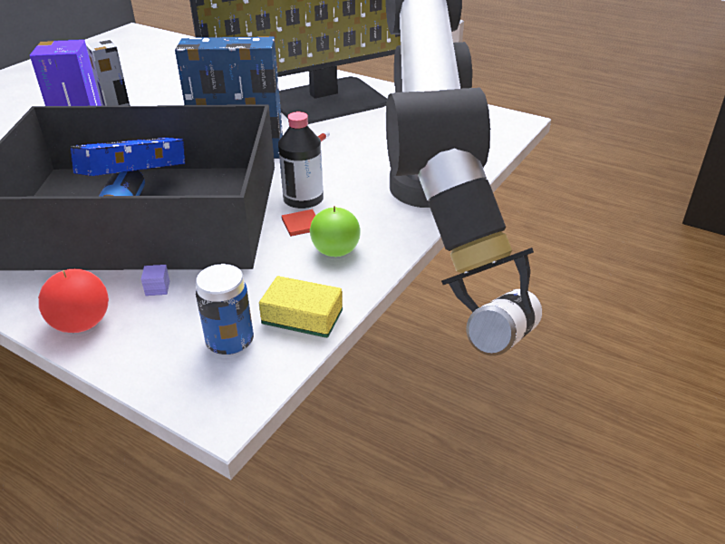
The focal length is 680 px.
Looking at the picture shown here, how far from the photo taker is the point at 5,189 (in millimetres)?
1049

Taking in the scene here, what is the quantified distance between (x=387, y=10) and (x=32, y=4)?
1.015m

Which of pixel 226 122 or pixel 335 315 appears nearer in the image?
pixel 335 315

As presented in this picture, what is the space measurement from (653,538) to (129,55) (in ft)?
5.279

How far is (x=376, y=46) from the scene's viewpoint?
1.422m

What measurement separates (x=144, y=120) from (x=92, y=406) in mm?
822

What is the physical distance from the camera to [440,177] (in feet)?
2.428

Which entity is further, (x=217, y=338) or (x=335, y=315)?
(x=335, y=315)

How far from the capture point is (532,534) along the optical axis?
1374 millimetres

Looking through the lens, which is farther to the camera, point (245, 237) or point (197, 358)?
point (245, 237)

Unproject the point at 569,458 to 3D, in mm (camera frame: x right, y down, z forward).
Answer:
(465, 418, 1522)

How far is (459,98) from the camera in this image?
0.739 m

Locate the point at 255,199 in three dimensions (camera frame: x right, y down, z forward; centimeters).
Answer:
(-15.8, -10.7, 99.6)

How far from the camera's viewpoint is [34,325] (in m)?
0.883

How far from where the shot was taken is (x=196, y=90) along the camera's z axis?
1160mm

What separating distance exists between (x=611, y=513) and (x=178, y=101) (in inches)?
49.61

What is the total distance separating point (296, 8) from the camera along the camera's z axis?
1.297m
